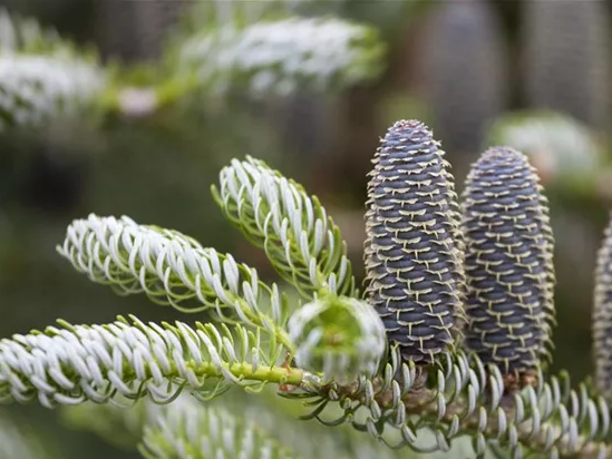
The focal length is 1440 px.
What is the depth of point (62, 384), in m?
0.314
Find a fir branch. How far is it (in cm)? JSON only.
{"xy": [590, 447], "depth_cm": 36.9}
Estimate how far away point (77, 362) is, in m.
0.313
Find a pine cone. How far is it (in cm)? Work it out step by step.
Position in the image: (415, 243)
Edges: (406, 120), (424, 361)
Size in pixels = √((424 - 406)² + (361 - 120)²) = 242 px
Real size ≈ 5.6 cm
Depth = focal length × real size / size in pixels = 1440 × 5.6 / 242 = 33.3 cm
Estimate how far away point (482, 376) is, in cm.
34.9
